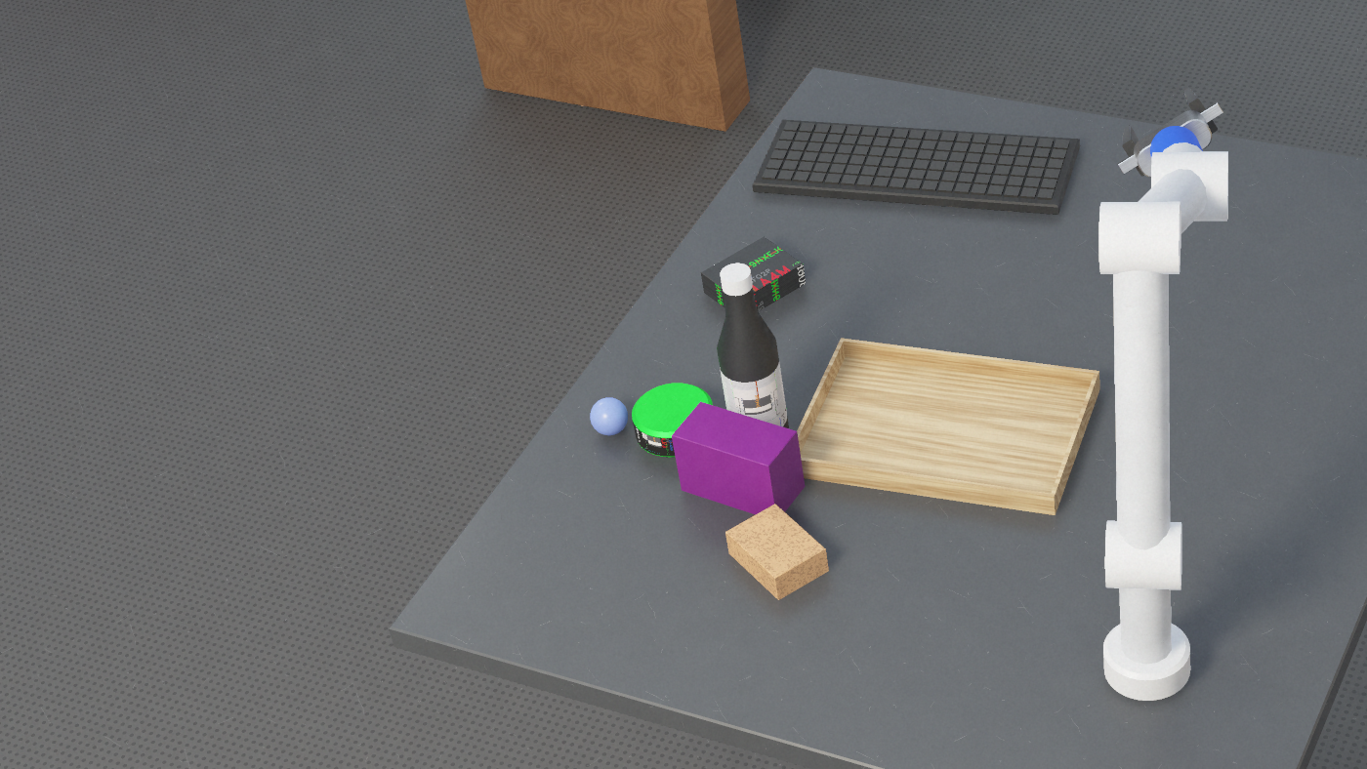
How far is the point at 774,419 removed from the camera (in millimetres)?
2619

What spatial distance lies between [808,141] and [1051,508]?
2.254 feet

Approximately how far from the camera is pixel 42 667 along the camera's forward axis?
12.143 feet

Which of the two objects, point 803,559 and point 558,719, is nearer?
point 803,559

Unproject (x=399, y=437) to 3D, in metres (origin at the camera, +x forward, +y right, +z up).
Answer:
(3.979, -0.436, -0.082)

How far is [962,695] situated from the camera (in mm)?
2381

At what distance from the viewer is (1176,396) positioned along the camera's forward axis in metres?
2.649

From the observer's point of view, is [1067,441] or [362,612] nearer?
[1067,441]

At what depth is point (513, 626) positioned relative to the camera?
99.52 inches

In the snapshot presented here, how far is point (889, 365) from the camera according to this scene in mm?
2742

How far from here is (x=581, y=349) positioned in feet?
13.387

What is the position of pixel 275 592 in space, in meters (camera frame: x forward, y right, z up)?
(3.754, -0.591, -0.302)

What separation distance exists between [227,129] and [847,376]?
2.244m

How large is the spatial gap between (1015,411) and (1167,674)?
0.419m

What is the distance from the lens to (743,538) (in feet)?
8.306

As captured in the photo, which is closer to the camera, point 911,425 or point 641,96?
point 911,425

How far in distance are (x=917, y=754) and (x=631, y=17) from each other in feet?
7.537
